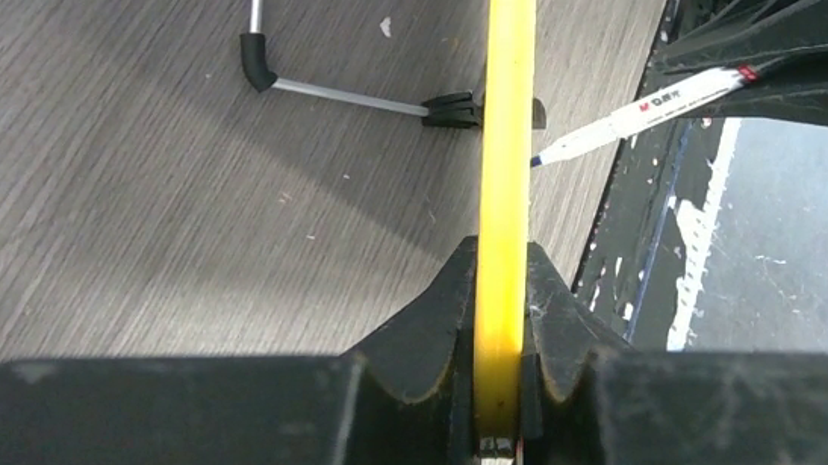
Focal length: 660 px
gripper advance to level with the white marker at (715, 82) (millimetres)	89
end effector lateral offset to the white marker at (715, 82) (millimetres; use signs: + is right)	+75
